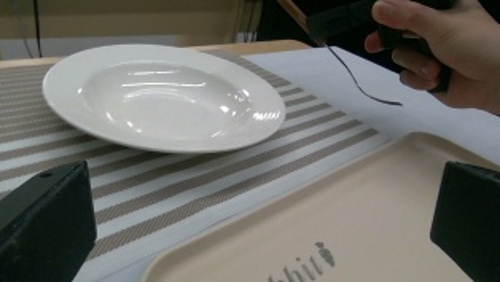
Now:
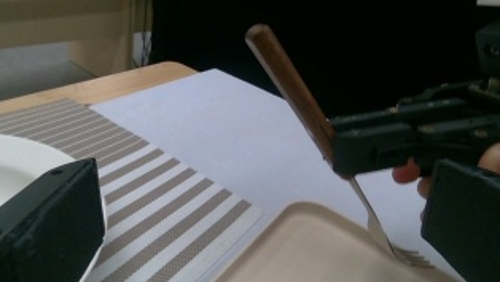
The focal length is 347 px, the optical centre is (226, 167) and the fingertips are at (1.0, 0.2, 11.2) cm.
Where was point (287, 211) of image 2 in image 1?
[407, 138]
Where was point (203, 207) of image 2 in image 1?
[336, 128]
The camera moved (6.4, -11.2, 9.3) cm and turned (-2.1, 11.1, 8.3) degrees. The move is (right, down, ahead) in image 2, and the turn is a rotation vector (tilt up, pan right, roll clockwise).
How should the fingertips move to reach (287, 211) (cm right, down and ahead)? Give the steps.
In image 1: (407, 138)
Lens distortion: small
Corrected for the turn = (407, 138) rotated by (2.1, -11.1, -8.3) degrees = (323, 108)
Shift in y = 108 - 211 = -103 px
Pixels from centre = 108 - 167 = -59 px
Depth = (focal length · move down - pixels from centre · move ahead) / shift = (347 · (-11.2) - (-59) · 9.3) / (-103) = (-3886.4 - (-548.7)) / (-103) = -3337.7 / (-103) = 32.4 cm
Right of the camera = (x - centre x) · depth / focal length = (287 - 226) · 32.4 / 347 = 5.7 cm
Down from the camera = (y - centre y) · depth / focal length = (211 - 167) · 32.4 / 347 = 4.1 cm
From the fingertips = (right, down, depth) - fingertips = (5.7, 4.1, 32.4) - (1.0, 0.2, 11.2) = (4.7, 3.9, 21.2) cm
Between the fingers? no
